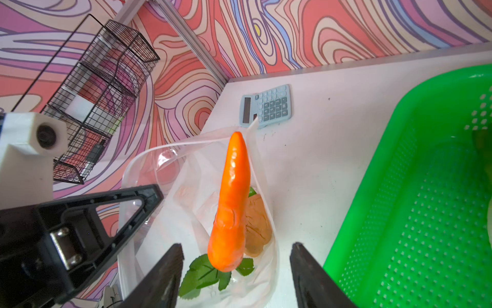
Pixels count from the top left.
| the green basket at (399, 213) ahead of fingertips along the approach axis | 4.9 inches |
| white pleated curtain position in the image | not in view |
| fingertips to the pale-blue calculator along approach axis | 17.2 inches |
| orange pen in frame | nope |
